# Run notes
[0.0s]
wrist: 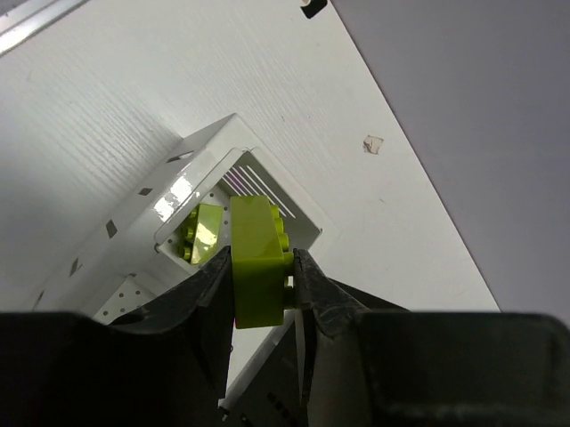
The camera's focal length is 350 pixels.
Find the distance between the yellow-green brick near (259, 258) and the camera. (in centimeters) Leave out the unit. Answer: 12.8
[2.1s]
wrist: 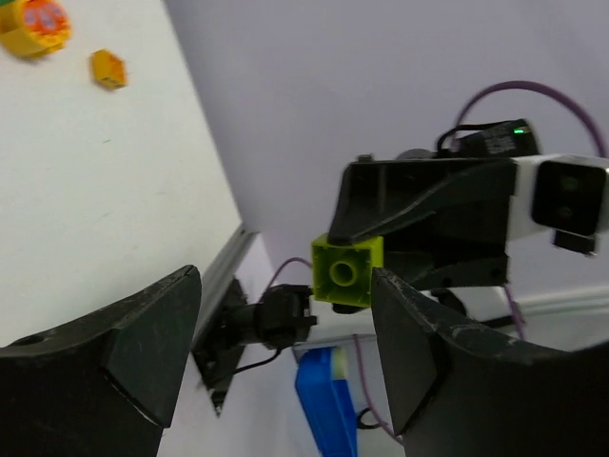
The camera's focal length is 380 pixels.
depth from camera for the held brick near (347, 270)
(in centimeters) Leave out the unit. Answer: 19.9
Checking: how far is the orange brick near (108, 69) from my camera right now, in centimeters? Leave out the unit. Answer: 41.8
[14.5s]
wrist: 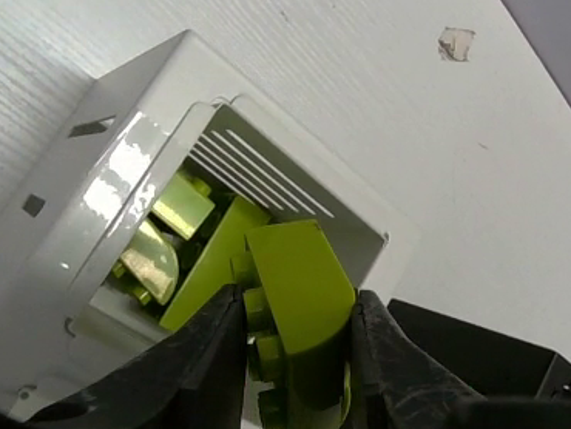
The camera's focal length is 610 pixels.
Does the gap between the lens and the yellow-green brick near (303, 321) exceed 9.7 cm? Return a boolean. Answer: true
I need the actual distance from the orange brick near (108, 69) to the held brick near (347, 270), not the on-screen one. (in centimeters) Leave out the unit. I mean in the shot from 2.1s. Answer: 38.5
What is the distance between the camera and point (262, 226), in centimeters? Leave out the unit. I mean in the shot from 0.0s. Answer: 15.1
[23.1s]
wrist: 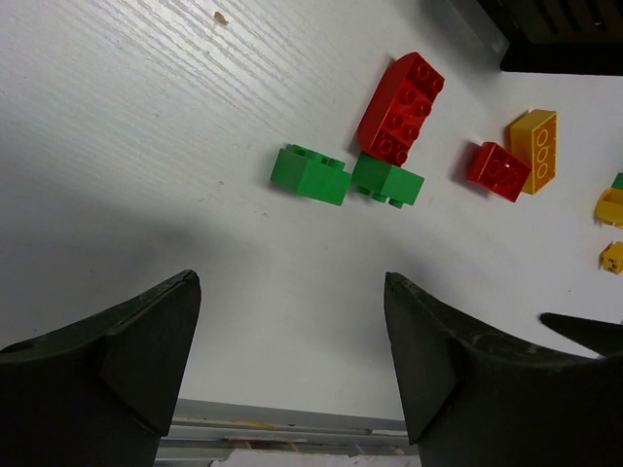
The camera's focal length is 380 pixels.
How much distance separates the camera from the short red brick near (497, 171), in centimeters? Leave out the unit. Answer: 29.5
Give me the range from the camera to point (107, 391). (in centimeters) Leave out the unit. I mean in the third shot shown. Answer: 8.4
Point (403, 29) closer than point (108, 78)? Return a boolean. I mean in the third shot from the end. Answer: false
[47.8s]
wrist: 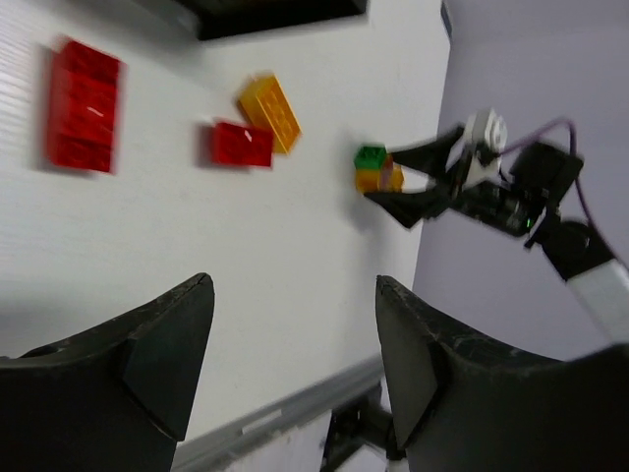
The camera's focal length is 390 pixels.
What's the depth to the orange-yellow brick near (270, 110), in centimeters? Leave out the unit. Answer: 32.2
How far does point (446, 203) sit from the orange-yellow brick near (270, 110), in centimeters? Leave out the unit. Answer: 25.7
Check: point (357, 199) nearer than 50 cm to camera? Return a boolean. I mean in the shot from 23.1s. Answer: true
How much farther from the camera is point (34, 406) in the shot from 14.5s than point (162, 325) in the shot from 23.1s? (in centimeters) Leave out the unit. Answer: 4.6
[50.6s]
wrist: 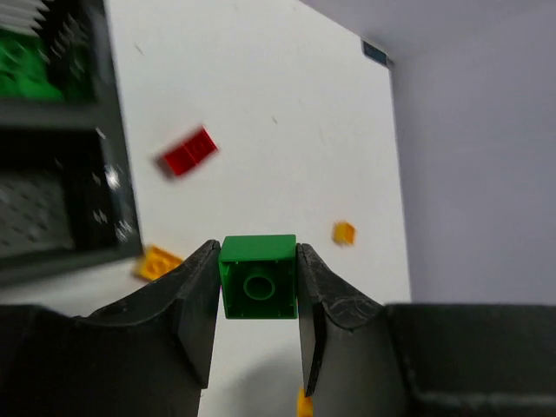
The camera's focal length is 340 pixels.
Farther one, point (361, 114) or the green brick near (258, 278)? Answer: point (361, 114)
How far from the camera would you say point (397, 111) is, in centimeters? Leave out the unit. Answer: 81.9
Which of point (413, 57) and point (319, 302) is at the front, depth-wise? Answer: point (319, 302)
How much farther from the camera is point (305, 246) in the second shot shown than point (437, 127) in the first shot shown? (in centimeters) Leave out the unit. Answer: 44.0
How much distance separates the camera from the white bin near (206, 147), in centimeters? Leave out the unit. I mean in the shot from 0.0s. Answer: 19.1
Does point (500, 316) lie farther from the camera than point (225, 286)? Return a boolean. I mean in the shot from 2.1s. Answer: false
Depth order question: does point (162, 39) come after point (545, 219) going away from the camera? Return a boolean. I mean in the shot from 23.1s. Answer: false
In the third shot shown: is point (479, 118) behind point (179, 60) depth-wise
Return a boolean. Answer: true
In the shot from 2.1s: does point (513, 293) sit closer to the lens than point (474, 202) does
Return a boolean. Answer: false
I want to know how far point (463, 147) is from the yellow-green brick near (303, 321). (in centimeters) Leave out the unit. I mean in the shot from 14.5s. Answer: 29.3
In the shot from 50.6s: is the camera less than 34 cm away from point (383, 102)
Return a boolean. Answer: false
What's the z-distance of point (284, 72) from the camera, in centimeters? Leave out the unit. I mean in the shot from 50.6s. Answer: 53.2
